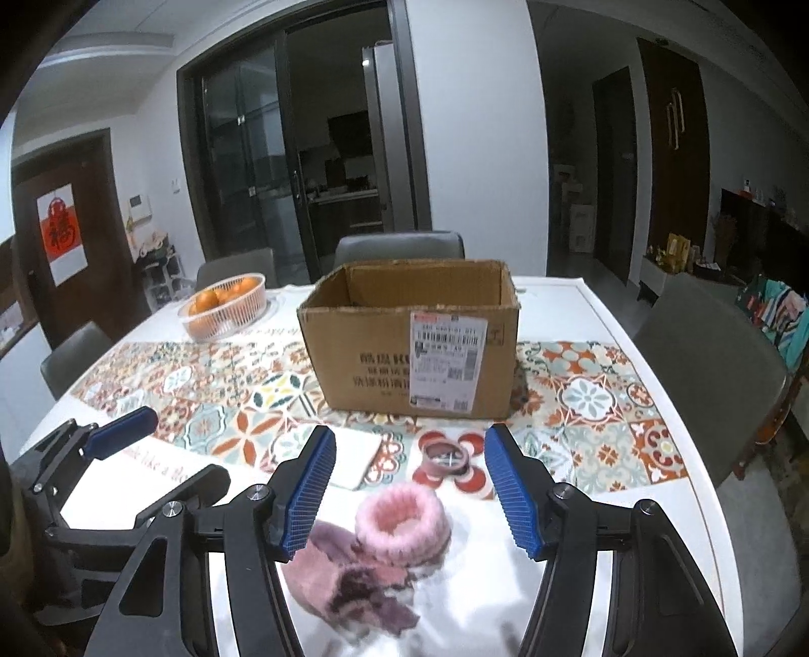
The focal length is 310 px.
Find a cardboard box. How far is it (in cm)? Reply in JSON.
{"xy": [394, 334], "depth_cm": 31.0}
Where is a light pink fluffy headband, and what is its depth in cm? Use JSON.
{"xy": [400, 512], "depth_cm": 24.0}
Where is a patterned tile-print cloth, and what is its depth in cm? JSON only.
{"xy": [231, 402], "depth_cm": 43.5}
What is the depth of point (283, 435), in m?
0.37
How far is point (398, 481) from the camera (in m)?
0.30
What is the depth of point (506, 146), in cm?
117.1
